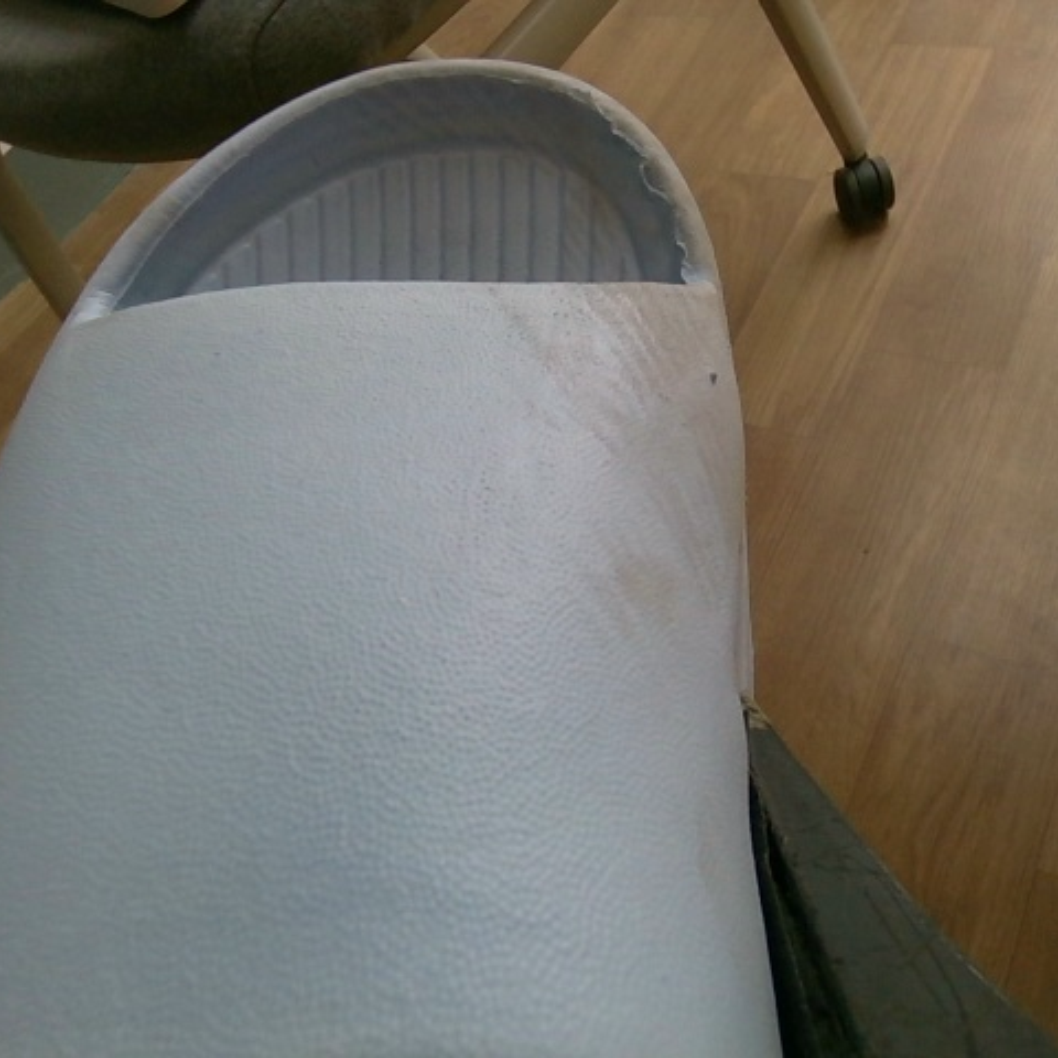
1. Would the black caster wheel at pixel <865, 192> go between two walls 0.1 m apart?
Yep
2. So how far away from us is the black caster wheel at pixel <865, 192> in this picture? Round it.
I'd estimate 74 cm.
